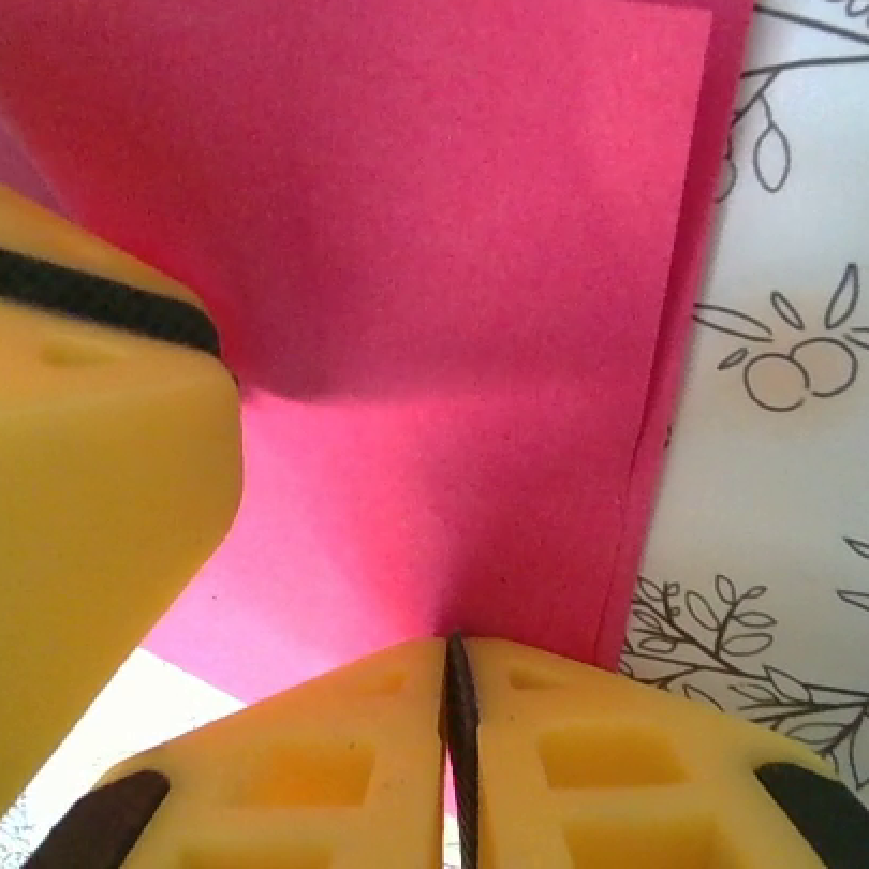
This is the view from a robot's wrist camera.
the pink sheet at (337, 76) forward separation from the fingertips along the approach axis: 0.009 metres
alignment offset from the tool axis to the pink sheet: 0.011 metres to the left, then 0.062 metres up
